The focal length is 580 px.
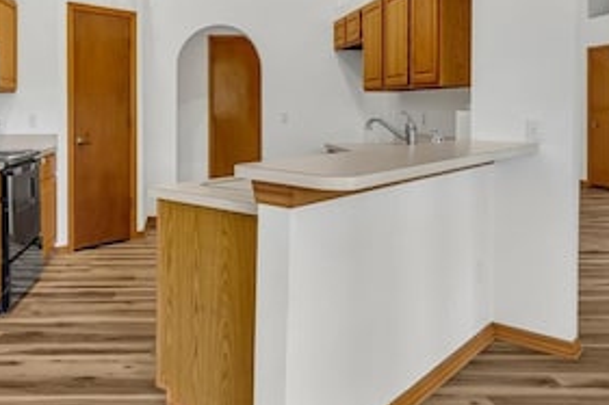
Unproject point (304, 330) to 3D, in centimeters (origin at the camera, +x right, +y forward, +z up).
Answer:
(-2, 192, -38)

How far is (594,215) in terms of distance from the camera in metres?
7.18

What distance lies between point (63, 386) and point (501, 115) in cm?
260

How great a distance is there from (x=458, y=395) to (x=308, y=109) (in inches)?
152

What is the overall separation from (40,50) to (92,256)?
5.81ft

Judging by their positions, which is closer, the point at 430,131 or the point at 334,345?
the point at 334,345

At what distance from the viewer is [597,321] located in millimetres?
3856

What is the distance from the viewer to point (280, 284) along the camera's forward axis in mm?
1834

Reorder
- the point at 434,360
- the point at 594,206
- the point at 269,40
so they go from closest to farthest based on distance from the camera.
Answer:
1. the point at 434,360
2. the point at 269,40
3. the point at 594,206

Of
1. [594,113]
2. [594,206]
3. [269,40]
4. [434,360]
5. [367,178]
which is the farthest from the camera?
[594,113]

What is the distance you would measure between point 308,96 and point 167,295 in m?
4.14

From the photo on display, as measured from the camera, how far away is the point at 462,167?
2.81 m

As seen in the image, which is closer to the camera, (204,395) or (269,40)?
(204,395)

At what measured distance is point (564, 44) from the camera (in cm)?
306

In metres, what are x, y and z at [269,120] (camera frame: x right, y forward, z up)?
(-0.40, 6.16, 0.90)

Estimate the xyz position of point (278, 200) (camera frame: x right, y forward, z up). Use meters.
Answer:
(-0.09, 1.78, 0.02)

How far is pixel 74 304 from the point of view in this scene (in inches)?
140

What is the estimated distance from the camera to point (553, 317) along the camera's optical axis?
3.31 m

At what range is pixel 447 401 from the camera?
276 cm

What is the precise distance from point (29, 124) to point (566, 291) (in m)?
3.90

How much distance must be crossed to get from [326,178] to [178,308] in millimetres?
981

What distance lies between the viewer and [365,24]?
202 inches

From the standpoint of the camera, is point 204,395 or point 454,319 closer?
point 204,395
